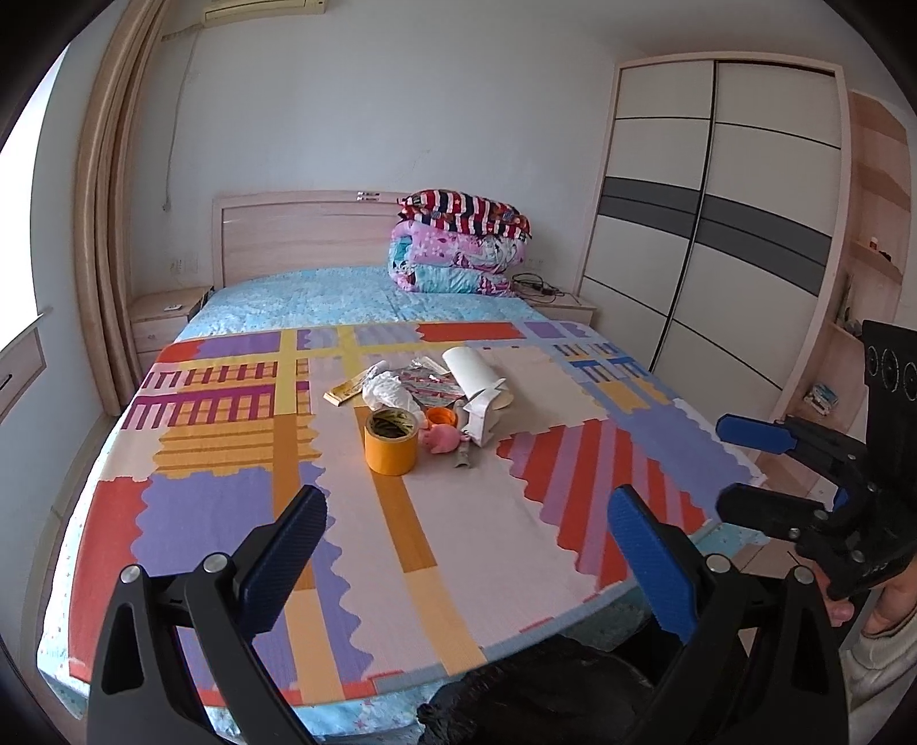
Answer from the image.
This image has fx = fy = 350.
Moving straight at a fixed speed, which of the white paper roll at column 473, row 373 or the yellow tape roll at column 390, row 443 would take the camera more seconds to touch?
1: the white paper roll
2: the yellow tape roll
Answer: 1
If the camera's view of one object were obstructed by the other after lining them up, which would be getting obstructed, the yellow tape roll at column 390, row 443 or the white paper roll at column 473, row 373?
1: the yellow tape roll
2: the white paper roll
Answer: 2
